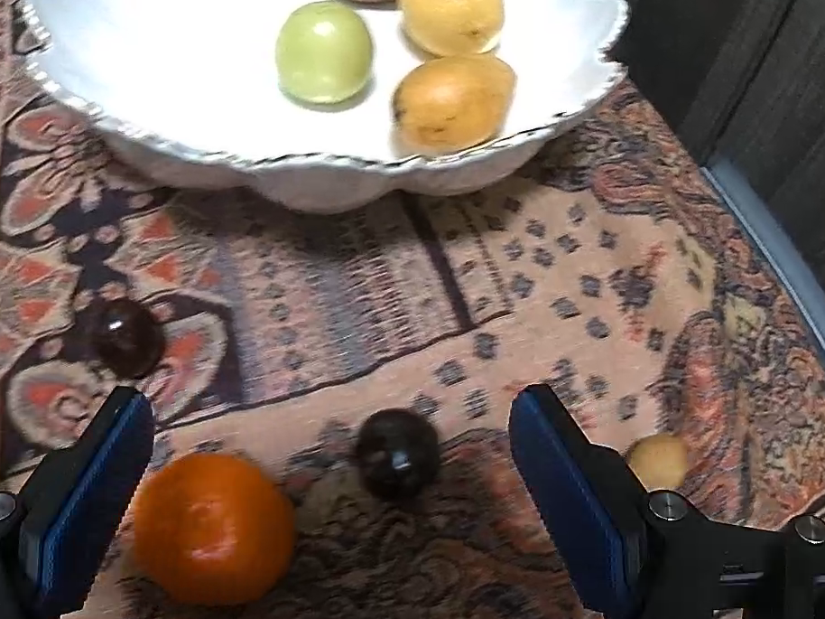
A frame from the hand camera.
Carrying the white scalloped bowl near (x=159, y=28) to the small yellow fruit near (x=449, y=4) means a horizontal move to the right in the frame.
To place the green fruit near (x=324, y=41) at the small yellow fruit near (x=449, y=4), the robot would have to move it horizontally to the right in the image.
